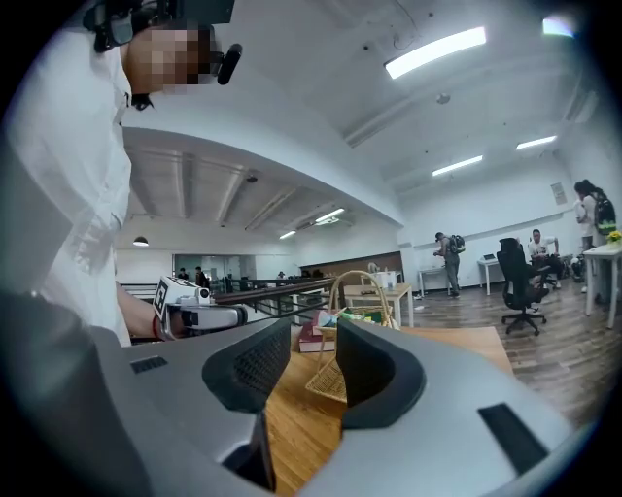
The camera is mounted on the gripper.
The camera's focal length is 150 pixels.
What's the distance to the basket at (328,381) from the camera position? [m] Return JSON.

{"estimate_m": 0.34}

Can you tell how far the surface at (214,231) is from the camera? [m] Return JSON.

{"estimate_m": 5.72}

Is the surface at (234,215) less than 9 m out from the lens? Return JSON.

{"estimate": true}

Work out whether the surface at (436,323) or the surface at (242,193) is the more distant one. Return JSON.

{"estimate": "surface at (242,193)"}

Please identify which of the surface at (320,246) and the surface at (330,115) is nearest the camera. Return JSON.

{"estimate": "surface at (330,115)"}

